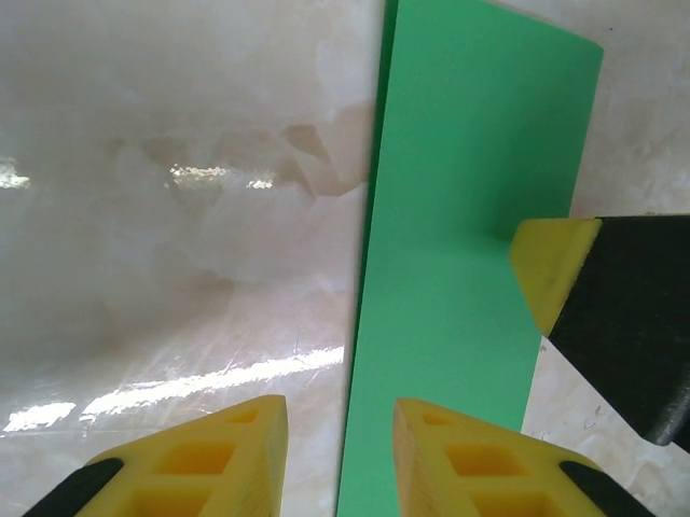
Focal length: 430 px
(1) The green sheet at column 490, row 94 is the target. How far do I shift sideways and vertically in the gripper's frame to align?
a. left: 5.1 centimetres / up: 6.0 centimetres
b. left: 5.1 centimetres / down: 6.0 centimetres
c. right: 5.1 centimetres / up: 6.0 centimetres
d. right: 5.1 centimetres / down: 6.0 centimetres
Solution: c
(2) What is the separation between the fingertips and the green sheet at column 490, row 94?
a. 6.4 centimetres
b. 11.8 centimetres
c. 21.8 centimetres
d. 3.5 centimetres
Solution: b
